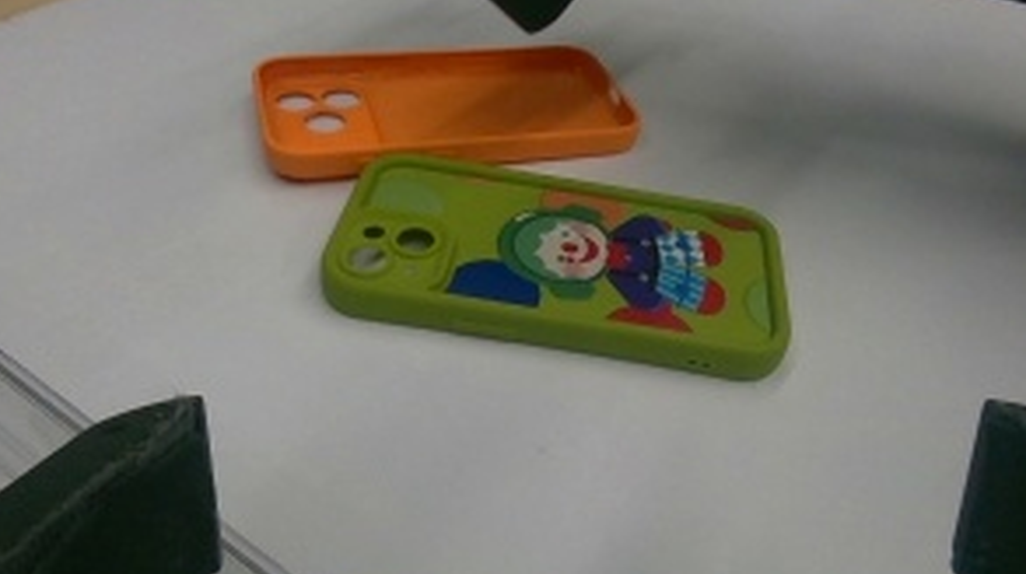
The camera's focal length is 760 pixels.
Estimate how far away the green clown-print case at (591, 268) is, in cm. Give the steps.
Actual size: about 14.9 cm
Edges: (339, 227), (785, 300)
Size in the image = sqrt((785 - 339)^2 + (300 - 227)^2) = 452 px
Depth = focal length * actual size / size in the image = 760 * 14.9 / 452 = 25.1 cm
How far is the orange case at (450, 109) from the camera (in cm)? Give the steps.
Actual size: about 15.3 cm
Edges: (265, 119), (625, 101)
Size in the image = sqrt((625 - 265)^2 + (119 - 101)^2) = 360 px
Depth = focal length * actual size / size in the image = 760 * 15.3 / 360 = 32.3 cm
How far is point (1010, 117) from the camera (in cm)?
37.0
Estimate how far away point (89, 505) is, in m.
0.064
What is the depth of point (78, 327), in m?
0.230
